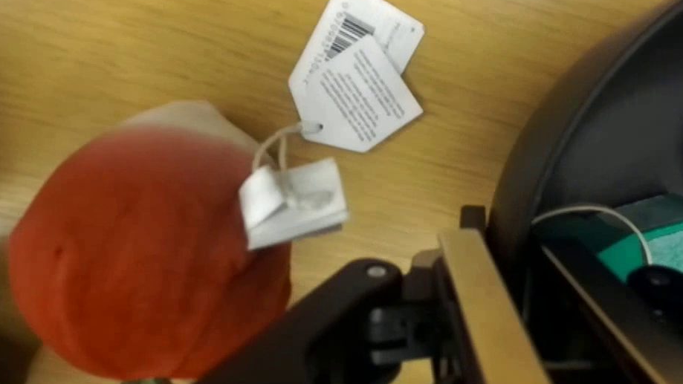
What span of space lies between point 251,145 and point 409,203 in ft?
0.227

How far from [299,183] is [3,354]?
158 millimetres

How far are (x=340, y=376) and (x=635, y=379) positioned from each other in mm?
51

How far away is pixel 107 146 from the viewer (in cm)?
15.1

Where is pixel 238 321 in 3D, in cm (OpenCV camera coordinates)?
(-2.6, 3.4, 14.7)

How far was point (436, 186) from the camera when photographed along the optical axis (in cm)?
19.9

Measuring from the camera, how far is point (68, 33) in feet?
0.607

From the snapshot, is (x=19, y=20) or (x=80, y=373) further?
(x=80, y=373)

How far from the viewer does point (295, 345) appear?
0.321 ft

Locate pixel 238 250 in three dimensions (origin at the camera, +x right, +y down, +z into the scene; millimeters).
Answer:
(-25, 14, 137)

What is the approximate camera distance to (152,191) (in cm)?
13.6

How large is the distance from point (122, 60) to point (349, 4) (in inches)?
3.08

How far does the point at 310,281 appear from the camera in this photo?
8.35 inches

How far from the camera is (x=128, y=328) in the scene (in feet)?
0.446

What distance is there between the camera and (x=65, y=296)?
13.4cm

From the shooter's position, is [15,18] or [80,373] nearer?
[15,18]

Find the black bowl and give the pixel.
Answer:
[581,106]

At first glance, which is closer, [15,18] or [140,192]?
[140,192]
